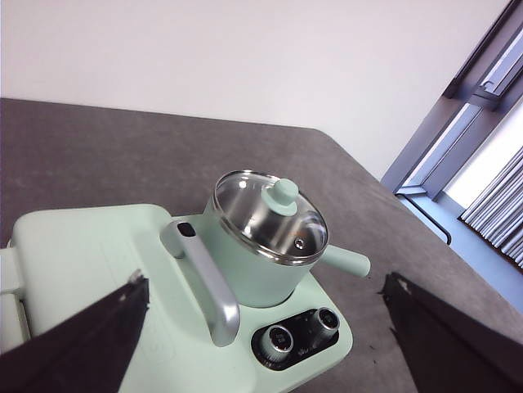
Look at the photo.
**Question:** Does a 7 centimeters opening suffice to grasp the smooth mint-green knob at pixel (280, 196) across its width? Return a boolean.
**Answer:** True

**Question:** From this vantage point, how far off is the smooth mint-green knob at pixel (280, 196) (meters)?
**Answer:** 0.438 meters.

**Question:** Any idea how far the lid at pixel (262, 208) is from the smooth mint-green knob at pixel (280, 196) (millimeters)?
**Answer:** 25 millimeters.

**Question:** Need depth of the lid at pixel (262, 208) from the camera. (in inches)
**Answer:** 17.2 inches.

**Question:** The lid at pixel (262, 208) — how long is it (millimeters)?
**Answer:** 155 millimeters.

